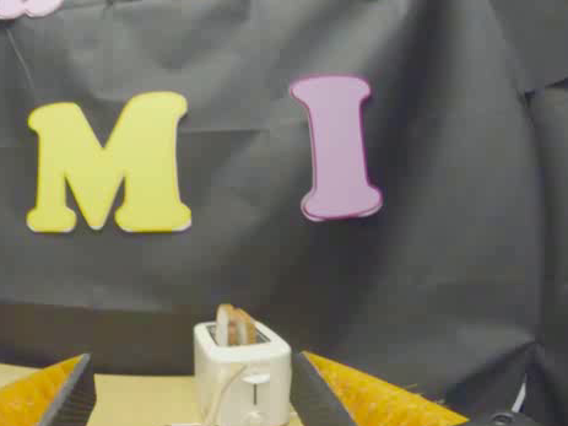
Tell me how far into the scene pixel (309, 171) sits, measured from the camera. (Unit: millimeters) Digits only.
714
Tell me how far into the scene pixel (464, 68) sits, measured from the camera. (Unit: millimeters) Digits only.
739
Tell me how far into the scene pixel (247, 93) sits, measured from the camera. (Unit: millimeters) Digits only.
744
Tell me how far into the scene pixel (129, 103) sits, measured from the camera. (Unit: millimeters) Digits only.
736
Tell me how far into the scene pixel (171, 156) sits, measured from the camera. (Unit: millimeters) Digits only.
724
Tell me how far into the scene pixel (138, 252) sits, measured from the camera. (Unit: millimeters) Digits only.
707
